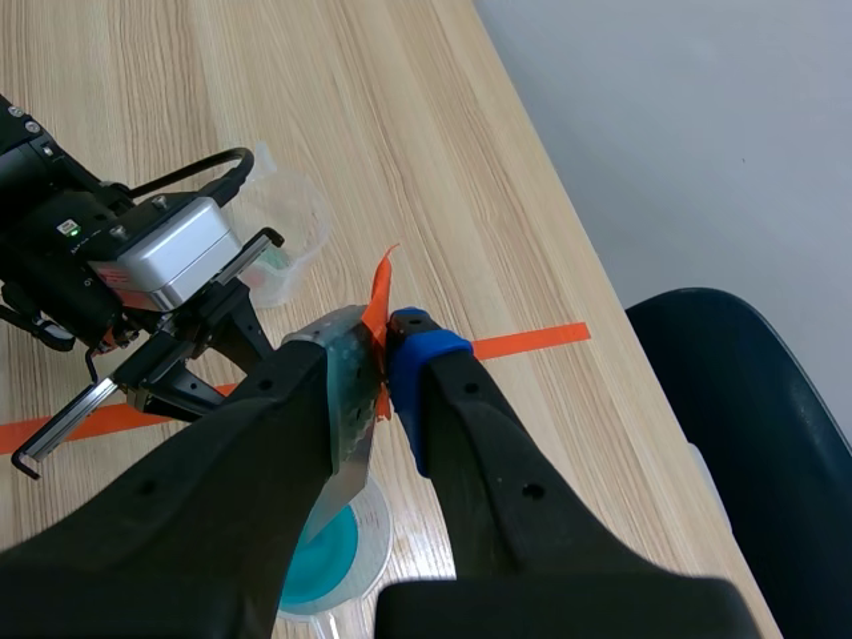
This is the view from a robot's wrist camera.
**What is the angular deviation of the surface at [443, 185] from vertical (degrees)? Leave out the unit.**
90

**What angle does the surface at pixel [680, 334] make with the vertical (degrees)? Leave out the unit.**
25

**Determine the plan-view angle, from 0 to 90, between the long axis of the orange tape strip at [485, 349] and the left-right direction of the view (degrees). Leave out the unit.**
18

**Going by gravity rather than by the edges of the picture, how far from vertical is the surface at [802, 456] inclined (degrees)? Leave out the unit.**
49

